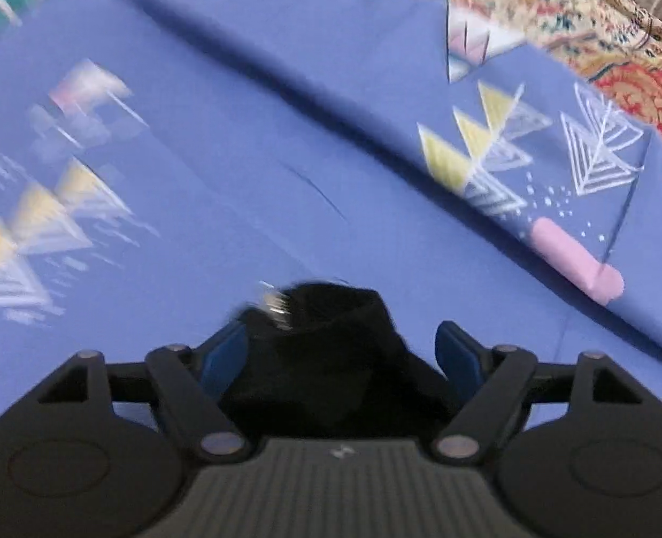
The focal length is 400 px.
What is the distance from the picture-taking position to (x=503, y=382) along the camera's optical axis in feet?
0.252

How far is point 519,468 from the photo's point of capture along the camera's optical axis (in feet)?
0.167

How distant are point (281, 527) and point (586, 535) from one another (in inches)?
1.56

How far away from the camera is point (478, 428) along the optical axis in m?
0.062

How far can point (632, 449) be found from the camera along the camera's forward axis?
0.048 meters

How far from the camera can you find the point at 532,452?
0.054 meters

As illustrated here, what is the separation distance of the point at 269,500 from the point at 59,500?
32 mm

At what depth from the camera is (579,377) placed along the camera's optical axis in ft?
0.246

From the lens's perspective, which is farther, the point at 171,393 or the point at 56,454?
the point at 171,393

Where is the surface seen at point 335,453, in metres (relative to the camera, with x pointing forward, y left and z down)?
(0.058, 0.000, 0.029)

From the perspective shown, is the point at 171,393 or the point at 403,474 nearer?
the point at 403,474

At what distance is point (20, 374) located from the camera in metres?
0.195

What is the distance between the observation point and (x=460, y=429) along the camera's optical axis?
0.063m

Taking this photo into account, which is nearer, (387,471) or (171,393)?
(387,471)

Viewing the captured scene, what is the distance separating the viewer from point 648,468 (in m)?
0.043

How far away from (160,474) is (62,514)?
1.7cm

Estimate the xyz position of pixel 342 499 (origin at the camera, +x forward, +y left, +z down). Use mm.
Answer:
(48, -1, 32)

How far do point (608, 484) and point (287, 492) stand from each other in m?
0.047

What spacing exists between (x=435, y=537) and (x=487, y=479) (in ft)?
0.048

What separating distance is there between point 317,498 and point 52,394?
0.064 meters

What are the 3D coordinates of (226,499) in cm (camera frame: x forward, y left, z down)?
(4.7, 1.5, 3.2)
